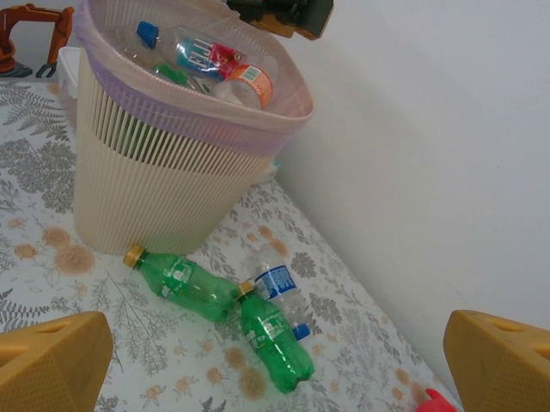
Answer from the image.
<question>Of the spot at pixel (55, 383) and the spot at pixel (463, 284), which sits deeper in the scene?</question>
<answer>the spot at pixel (463, 284)</answer>
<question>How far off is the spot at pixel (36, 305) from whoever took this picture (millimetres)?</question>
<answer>391 mm</answer>
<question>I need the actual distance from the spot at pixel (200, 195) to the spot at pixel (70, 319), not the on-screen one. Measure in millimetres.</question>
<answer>325 mm</answer>
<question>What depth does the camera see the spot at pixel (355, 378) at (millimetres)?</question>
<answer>549 mm</answer>
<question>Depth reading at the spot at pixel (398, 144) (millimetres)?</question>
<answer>641 mm</answer>
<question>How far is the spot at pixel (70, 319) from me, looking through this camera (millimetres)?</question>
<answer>85 mm</answer>
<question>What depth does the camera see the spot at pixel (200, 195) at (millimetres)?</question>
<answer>405 mm</answer>
